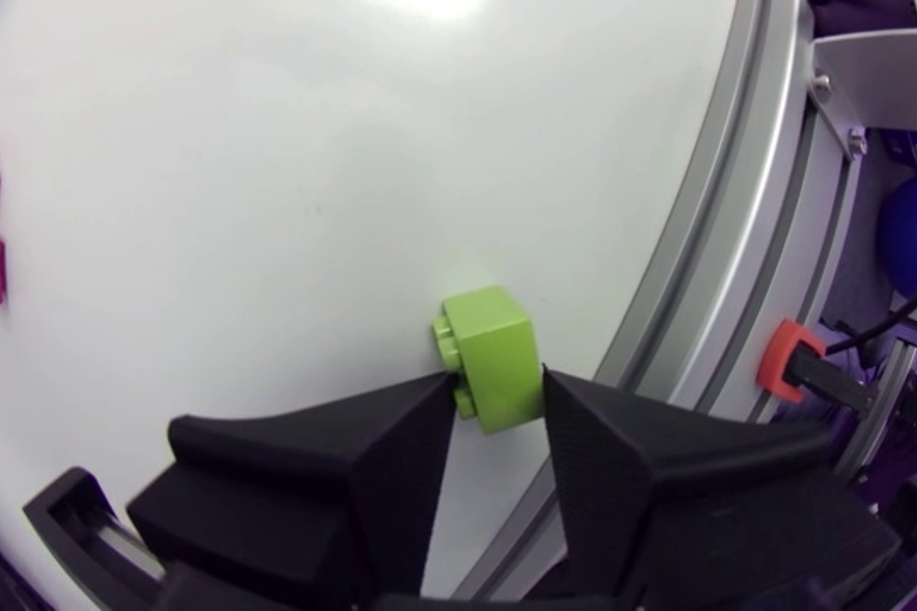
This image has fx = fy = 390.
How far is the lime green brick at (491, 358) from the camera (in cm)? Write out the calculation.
Real size ≈ 2.3 cm
Endpoints: (451, 371), (534, 345)
Size in the image = √((534 - 451)² + (371 - 345)²) = 87 px
Distance from the camera = focal length · real size / size in the image = 390 · 2.3 / 87 = 10.3 cm
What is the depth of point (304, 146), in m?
0.098
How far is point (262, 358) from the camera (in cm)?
10.8
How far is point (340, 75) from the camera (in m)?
0.096
